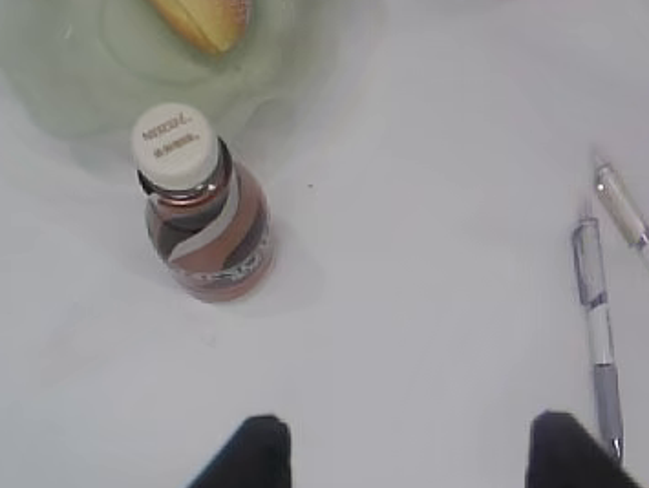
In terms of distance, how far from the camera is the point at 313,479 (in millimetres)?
472

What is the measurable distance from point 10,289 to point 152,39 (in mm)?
165

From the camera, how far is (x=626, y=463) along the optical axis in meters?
0.472

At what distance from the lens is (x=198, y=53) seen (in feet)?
1.761

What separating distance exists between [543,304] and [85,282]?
25.3 centimetres

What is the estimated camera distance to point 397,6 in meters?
0.552

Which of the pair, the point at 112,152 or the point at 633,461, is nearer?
the point at 633,461

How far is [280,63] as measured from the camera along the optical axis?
53.3cm

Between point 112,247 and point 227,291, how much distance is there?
7.9 centimetres

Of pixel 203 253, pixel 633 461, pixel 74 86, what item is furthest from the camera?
pixel 74 86

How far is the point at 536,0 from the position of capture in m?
0.551

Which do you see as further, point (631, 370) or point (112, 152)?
point (112, 152)

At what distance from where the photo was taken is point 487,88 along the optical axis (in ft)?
1.755

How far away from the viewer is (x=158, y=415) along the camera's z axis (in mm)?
483

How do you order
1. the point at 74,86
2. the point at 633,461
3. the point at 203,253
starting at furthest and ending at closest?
the point at 74,86
the point at 633,461
the point at 203,253

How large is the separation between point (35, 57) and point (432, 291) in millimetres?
251

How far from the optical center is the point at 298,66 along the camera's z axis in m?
0.514

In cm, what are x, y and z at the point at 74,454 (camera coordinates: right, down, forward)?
(-12.9, 10.9, 47.8)

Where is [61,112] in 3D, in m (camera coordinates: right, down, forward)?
(-0.137, -0.069, 0.484)

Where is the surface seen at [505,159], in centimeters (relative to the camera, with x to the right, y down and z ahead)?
(10.6, -4.9, 52.2)

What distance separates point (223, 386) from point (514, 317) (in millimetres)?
163

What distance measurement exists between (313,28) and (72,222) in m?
0.174
